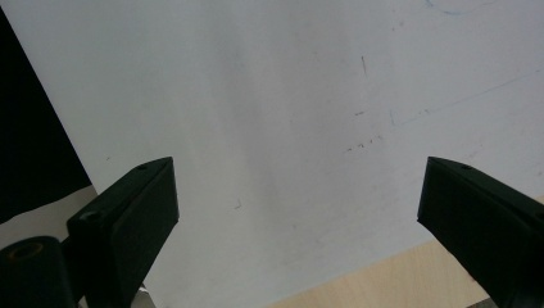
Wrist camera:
> how far away is the surface at x=436, y=30 from the camera in this shot
22.9 centimeters
> please estimate depth for the surface at x=510, y=46
24.0 centimeters
> The surface at x=170, y=137 vs the surface at x=417, y=168, which is nearer the lens?
the surface at x=170, y=137
> Length of the straight line joining the surface at x=415, y=247 and the surface at x=170, y=137?
24.5 centimeters
> Check the photo: how much farther is the surface at x=450, y=28 than the surface at x=150, y=216?
15.3 centimeters
> Camera-to-surface at x=415, y=247 range?
26.6 centimeters
